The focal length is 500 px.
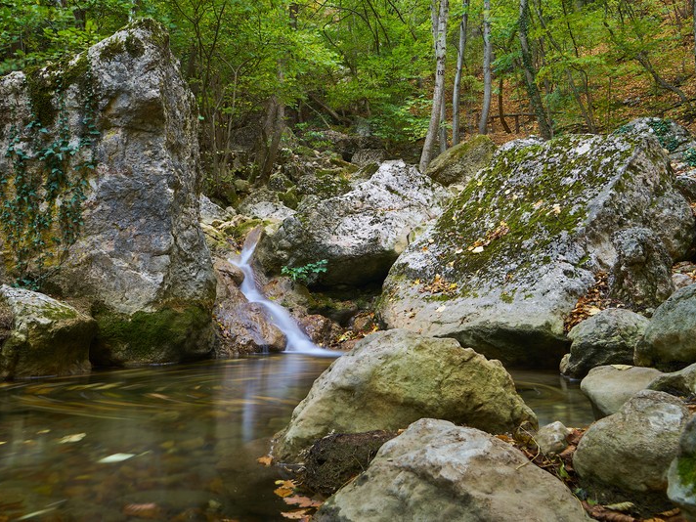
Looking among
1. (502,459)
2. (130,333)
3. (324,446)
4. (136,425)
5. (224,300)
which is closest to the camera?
(502,459)

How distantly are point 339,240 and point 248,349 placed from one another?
8.70ft

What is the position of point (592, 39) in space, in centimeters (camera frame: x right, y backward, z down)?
(682, -1406, -618)

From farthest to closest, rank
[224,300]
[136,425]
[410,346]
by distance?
[224,300] > [136,425] > [410,346]

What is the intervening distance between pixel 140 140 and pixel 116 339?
2741mm

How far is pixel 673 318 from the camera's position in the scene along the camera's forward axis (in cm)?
339

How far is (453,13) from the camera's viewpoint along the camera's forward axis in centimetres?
1583

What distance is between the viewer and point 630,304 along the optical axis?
5.50m

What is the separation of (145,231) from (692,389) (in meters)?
6.32

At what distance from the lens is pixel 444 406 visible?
291 centimetres

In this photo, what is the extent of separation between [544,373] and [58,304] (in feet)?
18.2

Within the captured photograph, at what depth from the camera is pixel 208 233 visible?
11.2 m

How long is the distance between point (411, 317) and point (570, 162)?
313 centimetres

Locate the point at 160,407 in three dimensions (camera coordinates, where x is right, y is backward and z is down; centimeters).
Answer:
(-161, -425, 126)

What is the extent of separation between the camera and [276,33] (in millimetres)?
12162

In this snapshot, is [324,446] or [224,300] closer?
[324,446]

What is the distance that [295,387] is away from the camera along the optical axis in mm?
5136

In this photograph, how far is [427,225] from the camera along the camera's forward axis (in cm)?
906

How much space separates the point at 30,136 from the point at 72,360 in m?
3.17

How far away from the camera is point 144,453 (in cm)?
303

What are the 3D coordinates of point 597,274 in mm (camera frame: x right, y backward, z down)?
(2849, -5759, 151)

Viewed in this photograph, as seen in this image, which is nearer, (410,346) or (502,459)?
(502,459)

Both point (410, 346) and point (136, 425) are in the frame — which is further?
point (136, 425)
